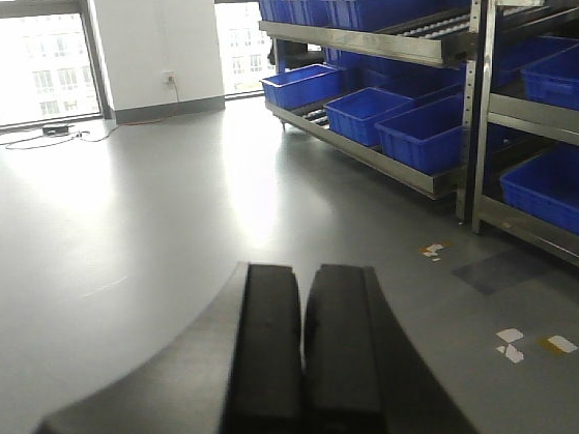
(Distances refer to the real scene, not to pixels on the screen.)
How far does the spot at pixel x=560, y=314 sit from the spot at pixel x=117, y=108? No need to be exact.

328cm

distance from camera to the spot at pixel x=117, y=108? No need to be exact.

381cm

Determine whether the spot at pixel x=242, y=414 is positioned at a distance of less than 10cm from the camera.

yes

